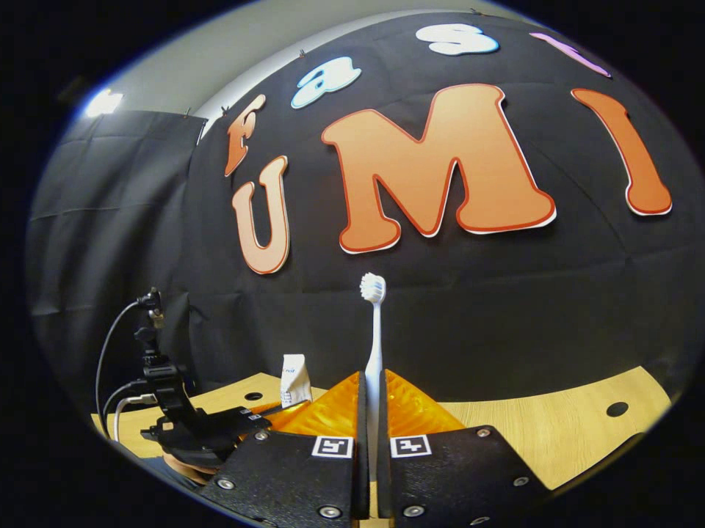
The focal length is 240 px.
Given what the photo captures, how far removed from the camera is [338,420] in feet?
0.263

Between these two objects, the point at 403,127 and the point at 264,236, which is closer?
the point at 403,127

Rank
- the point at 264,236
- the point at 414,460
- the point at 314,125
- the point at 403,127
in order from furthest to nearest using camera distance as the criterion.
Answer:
the point at 264,236 > the point at 314,125 > the point at 403,127 > the point at 414,460

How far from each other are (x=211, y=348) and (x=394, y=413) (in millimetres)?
816

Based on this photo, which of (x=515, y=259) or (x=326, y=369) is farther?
(x=326, y=369)

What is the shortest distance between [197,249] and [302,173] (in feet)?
1.666

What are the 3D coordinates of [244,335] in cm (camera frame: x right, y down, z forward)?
(-35.0, 25.1, 69.2)

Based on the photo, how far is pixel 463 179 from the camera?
1.012 feet

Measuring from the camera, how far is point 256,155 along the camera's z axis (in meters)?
0.566

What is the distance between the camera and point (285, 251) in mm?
541

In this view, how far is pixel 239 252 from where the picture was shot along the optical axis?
67.1 centimetres

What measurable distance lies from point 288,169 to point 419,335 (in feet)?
1.580

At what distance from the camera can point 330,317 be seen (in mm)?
497

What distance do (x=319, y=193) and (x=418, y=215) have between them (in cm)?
21.3

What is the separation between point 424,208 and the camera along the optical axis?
0.351 meters

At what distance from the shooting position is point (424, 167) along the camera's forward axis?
1.107 feet

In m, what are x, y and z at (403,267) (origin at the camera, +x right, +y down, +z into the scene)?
(0.084, 0.005, 0.392)

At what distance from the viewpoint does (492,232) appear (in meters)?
0.303

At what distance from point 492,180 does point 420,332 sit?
0.305 m

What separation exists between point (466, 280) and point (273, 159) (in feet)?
1.729

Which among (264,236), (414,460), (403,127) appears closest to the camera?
(414,460)

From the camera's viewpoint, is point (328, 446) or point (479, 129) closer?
point (328, 446)

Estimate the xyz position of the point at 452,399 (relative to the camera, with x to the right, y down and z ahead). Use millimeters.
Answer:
(196, 297, 374)
